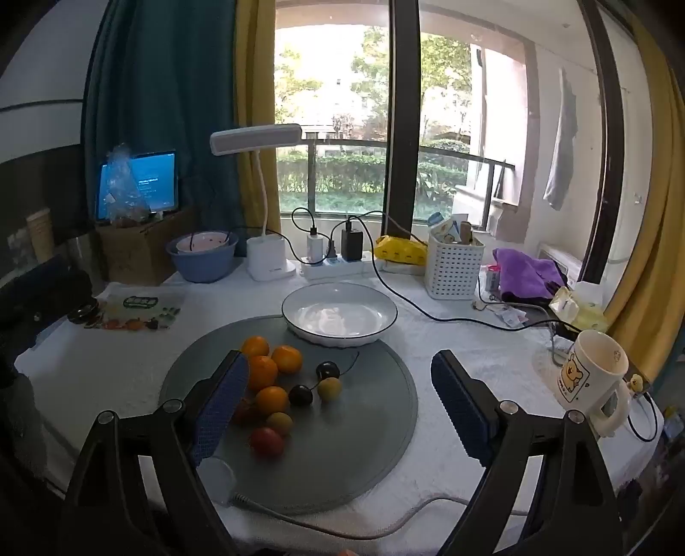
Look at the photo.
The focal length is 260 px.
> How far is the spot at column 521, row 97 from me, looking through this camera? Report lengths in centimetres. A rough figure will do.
The camera sees the spot at column 521, row 97 at a depth of 136 centimetres.
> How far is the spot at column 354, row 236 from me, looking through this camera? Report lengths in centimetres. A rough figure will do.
The camera sees the spot at column 354, row 236 at a depth of 57 centimetres.
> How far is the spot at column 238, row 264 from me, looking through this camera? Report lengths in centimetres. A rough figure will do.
The camera sees the spot at column 238, row 264 at a depth of 61 centimetres.
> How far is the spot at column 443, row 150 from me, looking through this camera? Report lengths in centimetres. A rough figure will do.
The camera sees the spot at column 443, row 150 at a depth of 184 centimetres.
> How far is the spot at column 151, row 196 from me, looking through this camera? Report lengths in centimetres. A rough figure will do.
The camera sees the spot at column 151, row 196 at a depth of 53 centimetres.
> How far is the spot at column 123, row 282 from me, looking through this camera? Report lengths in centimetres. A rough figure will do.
The camera sees the spot at column 123, row 282 at a depth of 47 centimetres.
